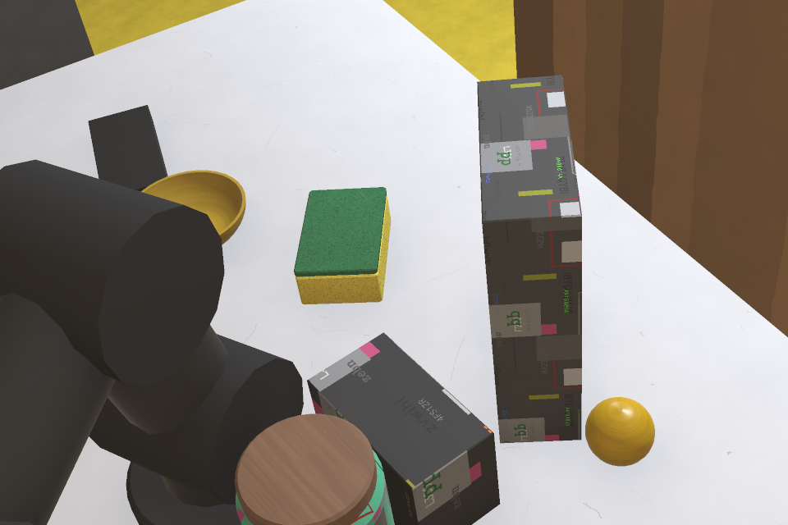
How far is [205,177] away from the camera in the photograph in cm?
101.1

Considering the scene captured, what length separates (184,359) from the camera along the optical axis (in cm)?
59.6

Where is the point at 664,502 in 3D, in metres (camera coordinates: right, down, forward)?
(0.183, 0.163, 0.729)

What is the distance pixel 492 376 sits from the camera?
2.714ft

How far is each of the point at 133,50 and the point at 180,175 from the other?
1.023 feet

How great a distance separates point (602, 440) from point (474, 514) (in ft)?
0.331

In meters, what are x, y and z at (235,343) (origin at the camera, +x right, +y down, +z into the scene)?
(-0.103, 0.052, 0.697)

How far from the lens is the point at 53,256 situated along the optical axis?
0.538m

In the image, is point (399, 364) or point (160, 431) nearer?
point (160, 431)

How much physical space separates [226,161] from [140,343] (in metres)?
0.535

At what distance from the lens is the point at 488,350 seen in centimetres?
84.7

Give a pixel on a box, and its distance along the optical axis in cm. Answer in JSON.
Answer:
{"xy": [413, 435], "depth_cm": 69.4}

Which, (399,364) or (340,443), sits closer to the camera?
(340,443)

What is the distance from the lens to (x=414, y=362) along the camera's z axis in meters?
0.740

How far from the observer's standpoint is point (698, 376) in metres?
0.804

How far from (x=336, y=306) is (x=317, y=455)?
288mm

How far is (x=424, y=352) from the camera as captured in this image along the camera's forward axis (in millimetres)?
854

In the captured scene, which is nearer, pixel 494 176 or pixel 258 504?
pixel 258 504
